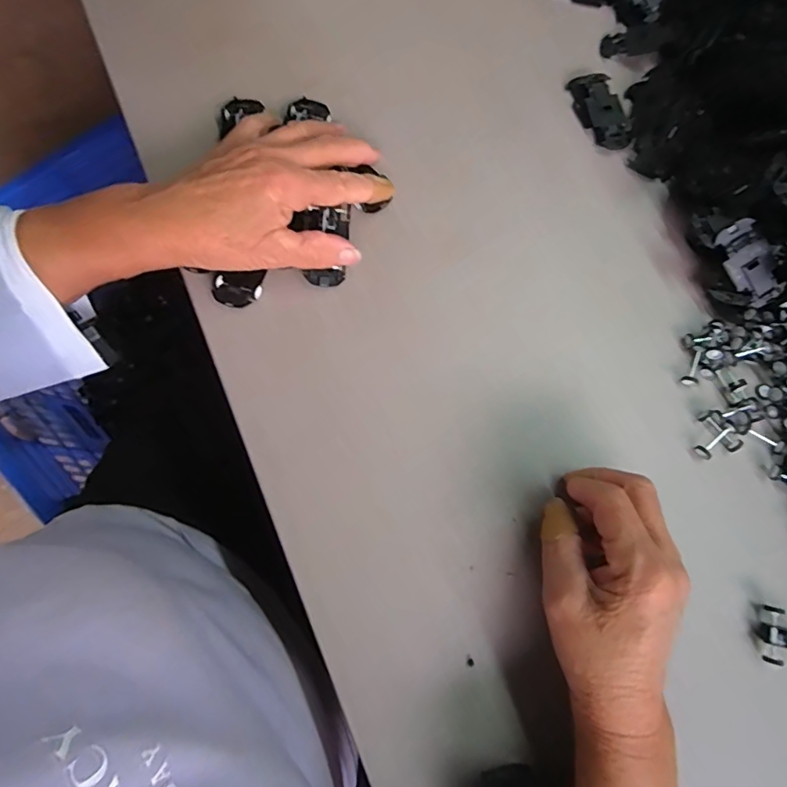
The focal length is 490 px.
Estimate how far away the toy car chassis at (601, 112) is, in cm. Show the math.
Edges: (582, 76), (619, 150)
True size ≈ 6.6 cm
Apparent size = √((619 - 582)² + (150 - 76)²) = 83 px
Depth = focal length · true size / apparent size = 490 · 6.6 / 83 = 39.0 cm
